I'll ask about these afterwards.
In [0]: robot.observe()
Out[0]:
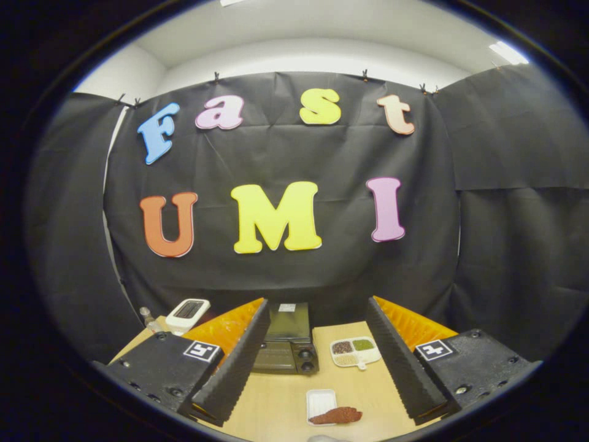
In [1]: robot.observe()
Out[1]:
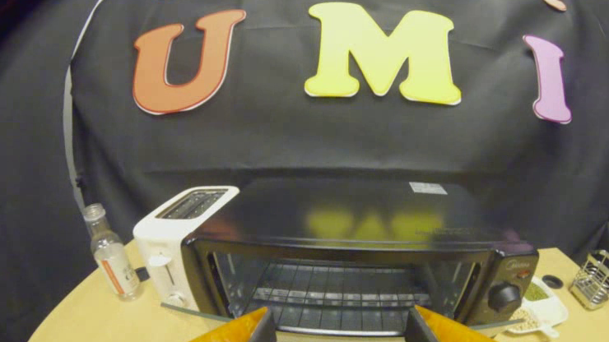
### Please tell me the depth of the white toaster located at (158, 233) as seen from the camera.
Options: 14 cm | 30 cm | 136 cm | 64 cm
30 cm

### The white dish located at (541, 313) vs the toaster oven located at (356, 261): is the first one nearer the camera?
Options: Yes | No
No

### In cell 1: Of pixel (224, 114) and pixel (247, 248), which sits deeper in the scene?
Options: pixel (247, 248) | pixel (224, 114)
pixel (224, 114)

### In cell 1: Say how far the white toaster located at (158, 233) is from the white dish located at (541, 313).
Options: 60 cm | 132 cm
60 cm

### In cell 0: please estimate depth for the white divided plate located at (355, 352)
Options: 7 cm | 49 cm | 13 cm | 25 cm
49 cm

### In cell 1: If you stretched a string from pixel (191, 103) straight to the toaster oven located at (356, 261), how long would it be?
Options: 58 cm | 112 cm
58 cm

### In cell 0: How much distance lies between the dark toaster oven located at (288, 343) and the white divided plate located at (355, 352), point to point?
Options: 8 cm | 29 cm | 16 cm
29 cm

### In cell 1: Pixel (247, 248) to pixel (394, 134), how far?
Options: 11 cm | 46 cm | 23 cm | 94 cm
46 cm

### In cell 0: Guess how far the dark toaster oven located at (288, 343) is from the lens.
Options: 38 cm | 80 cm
38 cm

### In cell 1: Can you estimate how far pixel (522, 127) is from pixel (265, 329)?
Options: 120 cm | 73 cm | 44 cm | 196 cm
73 cm

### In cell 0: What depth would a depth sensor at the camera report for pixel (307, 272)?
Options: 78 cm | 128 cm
78 cm

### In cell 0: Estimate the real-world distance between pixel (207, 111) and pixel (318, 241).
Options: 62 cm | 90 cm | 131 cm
90 cm

